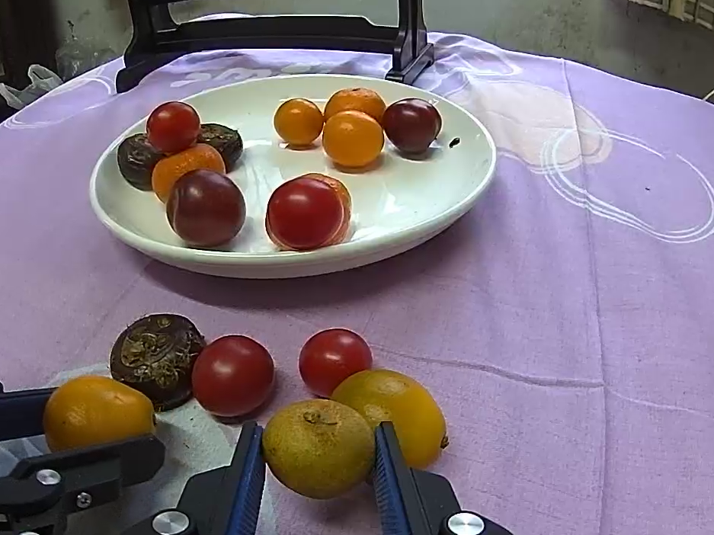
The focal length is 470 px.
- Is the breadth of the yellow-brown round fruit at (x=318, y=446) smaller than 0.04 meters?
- yes
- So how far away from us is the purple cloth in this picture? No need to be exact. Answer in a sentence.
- The z-distance from the camera to the purple cloth is 0.19 meters.
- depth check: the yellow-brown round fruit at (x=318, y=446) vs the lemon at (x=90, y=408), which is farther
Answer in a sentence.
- When the yellow-brown round fruit at (x=318, y=446) and the lemon at (x=90, y=408) are compared by camera distance, the farther is the lemon.
